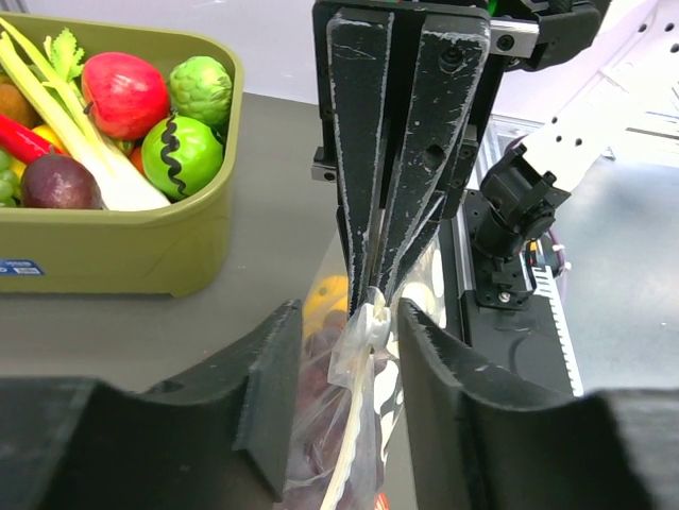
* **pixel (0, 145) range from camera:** 36.7 cm
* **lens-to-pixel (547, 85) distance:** 72.7 cm
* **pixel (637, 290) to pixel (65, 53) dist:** 76.9 cm
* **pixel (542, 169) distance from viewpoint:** 43.4 cm
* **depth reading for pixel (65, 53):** 45.2 cm
